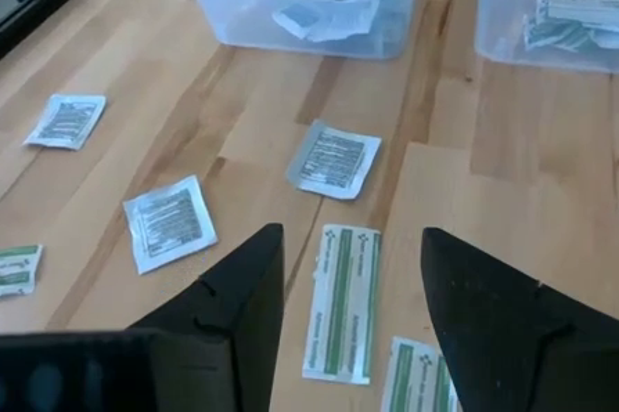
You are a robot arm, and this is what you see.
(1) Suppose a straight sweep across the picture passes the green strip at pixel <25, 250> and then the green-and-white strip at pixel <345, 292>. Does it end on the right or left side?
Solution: Right.
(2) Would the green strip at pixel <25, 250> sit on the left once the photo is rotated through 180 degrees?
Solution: No.
